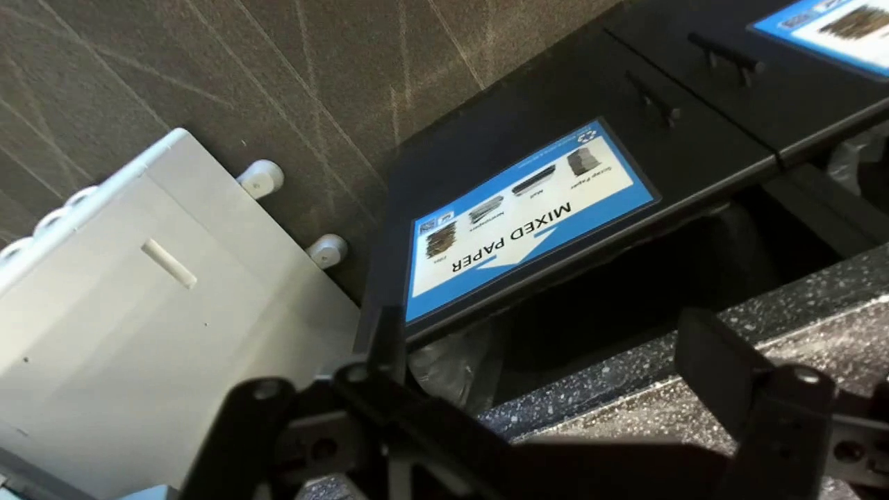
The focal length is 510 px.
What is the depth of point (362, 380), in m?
0.112
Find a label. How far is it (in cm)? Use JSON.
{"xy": [572, 186], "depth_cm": 56.2}
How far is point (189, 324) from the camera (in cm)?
84.6
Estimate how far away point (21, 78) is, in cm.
108.8
